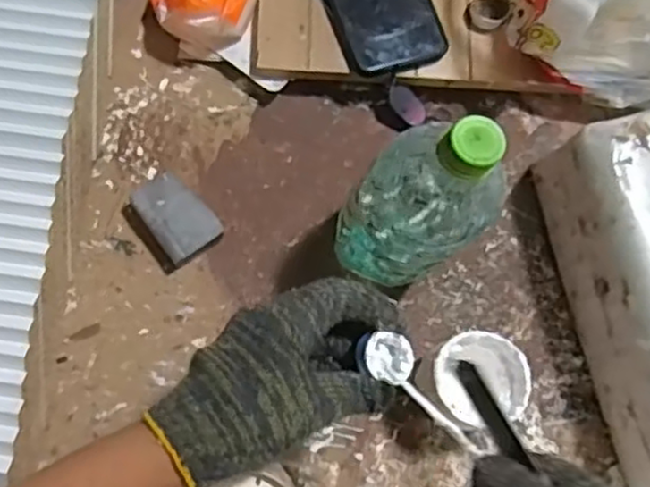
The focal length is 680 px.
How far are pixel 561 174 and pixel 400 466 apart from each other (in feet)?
0.818

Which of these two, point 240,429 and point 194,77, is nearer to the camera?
point 240,429

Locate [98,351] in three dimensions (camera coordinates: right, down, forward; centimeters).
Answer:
(-17.6, 8.4, 51.4)

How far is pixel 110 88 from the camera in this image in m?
0.569

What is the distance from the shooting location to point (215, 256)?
55.0 centimetres

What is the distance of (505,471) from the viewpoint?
31.6 cm

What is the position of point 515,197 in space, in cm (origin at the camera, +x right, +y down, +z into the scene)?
(15.3, -4.0, 60.4)

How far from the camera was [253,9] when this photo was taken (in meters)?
0.571

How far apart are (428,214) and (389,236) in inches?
1.50

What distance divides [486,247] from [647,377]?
0.144m

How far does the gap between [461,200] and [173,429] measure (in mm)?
208

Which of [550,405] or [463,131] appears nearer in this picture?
[463,131]

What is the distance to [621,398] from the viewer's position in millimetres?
526

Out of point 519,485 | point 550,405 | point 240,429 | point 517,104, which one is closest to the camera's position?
point 519,485

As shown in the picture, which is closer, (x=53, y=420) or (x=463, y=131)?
(x=463, y=131)

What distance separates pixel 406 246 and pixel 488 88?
0.714 feet

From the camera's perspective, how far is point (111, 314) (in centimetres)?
52.2

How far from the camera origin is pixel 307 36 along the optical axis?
575 mm

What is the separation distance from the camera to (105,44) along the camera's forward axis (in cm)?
53.2

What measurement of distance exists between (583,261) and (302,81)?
25.9cm

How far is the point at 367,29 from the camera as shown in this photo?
1.866ft

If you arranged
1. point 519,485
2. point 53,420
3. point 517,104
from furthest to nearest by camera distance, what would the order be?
point 517,104, point 53,420, point 519,485

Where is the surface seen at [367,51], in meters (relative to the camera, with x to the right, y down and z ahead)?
(0.032, -0.157, 0.564)
